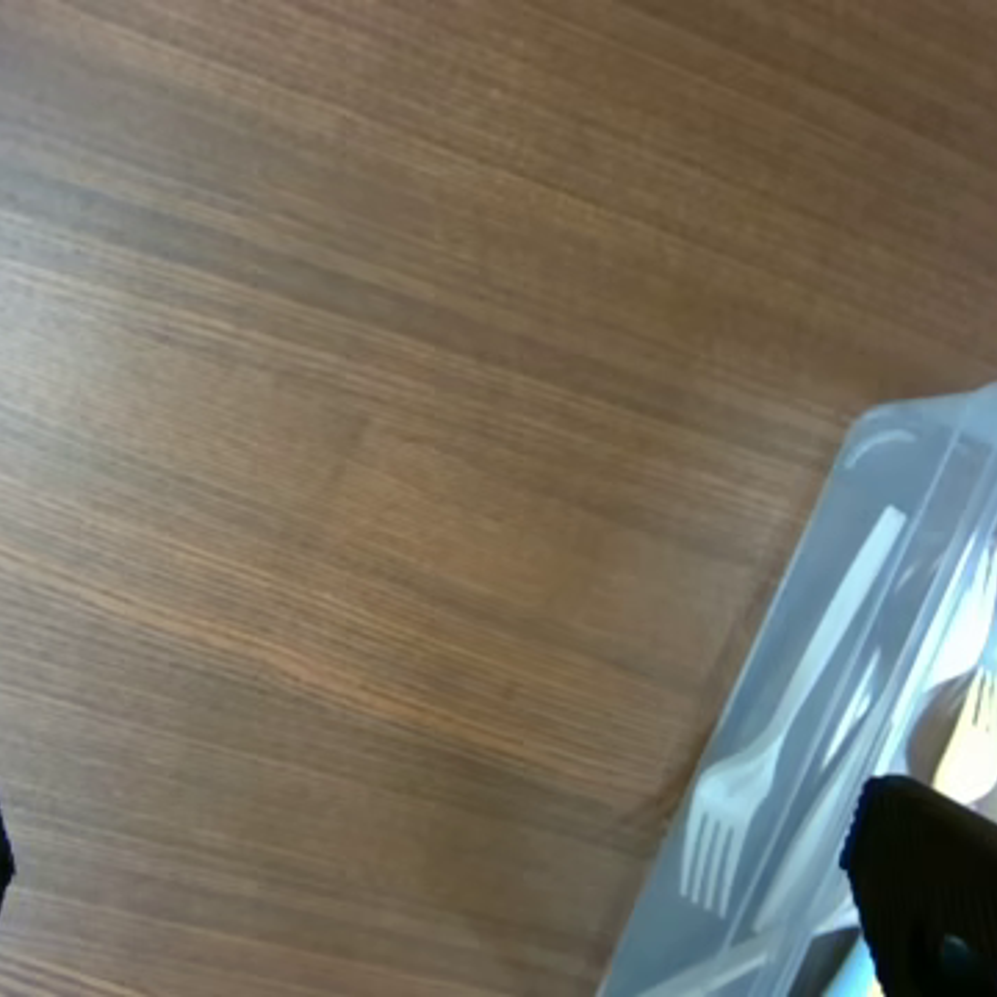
Input: Tell me how much farther the gripper must advance to line up with the white fork at 732,785.
A. 12.9 cm
B. 19.3 cm
Output: B. 19.3 cm
Input: Which way is the white fork at 732,785 from the fingertips, left or right, and how far?
A. 11.4 cm to the left
B. 11.4 cm to the right
Output: B. 11.4 cm to the right
